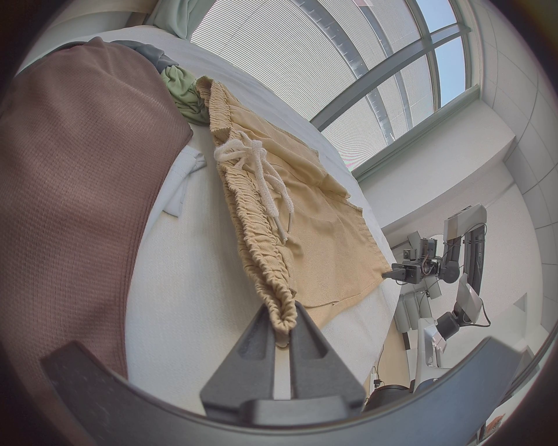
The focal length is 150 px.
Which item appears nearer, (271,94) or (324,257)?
(324,257)

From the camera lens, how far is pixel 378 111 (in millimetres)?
1158

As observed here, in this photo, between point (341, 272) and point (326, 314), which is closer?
point (326, 314)

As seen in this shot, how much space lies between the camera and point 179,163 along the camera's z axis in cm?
12.0

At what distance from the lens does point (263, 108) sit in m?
0.42

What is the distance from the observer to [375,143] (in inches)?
60.53

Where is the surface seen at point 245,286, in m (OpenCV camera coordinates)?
(-0.029, 0.056, 0.124)

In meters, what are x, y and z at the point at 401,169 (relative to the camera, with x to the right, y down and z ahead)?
(1.614, -0.715, 1.575)

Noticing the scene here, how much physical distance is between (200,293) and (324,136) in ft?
5.44

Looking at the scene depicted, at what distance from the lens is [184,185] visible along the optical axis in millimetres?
122

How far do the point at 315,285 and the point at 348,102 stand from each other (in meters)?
1.60

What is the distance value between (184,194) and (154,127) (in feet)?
0.23

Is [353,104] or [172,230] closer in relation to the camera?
[172,230]

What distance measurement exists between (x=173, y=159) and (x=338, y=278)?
26.3 centimetres

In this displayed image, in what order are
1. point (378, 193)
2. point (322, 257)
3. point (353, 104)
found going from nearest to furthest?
point (322, 257) → point (353, 104) → point (378, 193)

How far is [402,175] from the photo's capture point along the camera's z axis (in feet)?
5.15

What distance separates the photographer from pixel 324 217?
27.9cm

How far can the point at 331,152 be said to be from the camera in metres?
1.02

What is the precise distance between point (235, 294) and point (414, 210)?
89.14 inches

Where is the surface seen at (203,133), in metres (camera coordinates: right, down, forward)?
(-0.107, -0.128, 0.180)

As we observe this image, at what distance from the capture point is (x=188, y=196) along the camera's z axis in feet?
0.41

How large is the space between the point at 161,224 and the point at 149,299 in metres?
0.06

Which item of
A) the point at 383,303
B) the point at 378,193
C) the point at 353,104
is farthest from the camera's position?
the point at 378,193
